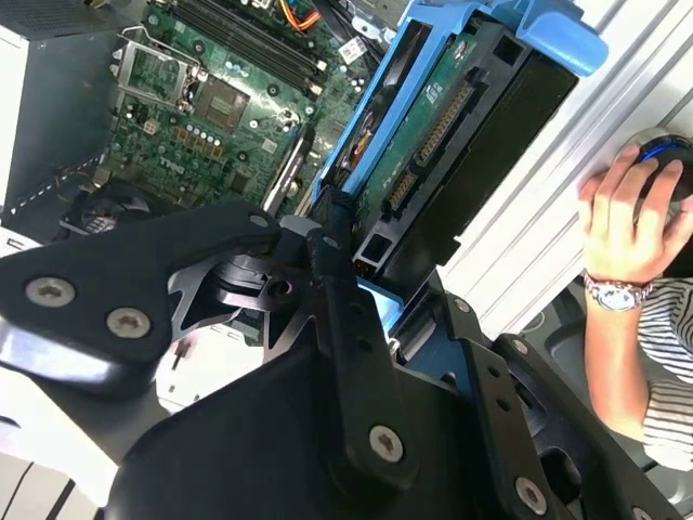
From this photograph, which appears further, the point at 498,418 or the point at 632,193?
the point at 632,193

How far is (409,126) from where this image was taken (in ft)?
0.429

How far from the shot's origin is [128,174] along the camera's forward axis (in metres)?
0.452

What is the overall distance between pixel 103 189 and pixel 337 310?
1.224 feet

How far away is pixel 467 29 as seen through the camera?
0.118 m

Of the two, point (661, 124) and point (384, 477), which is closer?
point (384, 477)

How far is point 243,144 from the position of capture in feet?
1.424

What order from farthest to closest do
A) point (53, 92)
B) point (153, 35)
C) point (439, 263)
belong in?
point (153, 35) → point (53, 92) → point (439, 263)

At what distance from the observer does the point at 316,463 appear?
64 mm

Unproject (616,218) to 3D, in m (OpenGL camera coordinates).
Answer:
(0.270, 0.039, -0.422)

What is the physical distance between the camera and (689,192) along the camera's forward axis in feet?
1.353

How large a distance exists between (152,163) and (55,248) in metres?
0.417

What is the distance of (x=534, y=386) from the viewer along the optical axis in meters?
0.107

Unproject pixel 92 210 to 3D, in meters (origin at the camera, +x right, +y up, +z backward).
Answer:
(-0.210, 0.039, -0.355)

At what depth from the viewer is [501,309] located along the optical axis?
557 mm

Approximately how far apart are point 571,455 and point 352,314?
0.057 m

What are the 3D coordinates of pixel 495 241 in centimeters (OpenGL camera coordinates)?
(17.8, 2.0, -50.5)

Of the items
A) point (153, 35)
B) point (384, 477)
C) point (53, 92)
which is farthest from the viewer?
point (153, 35)

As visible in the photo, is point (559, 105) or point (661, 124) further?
point (661, 124)

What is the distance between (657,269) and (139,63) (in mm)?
552

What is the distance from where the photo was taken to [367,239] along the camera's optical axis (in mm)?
126

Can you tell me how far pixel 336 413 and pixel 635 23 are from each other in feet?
1.565

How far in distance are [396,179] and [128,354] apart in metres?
0.084
